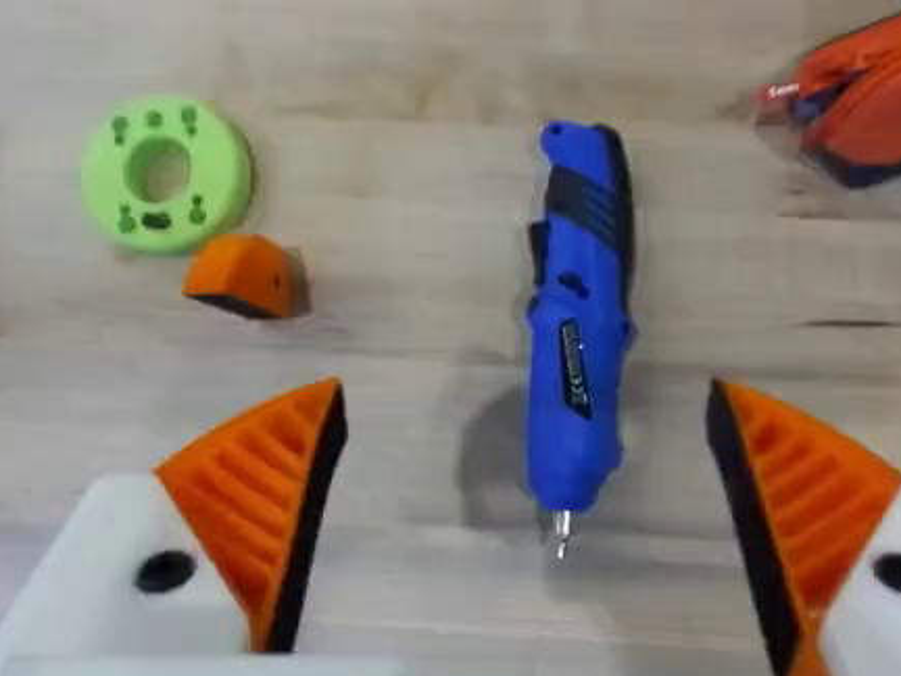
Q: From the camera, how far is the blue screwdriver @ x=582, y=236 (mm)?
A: 387mm
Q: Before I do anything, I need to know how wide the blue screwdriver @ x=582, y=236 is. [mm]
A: 51mm
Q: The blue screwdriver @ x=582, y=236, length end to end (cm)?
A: 19.7cm
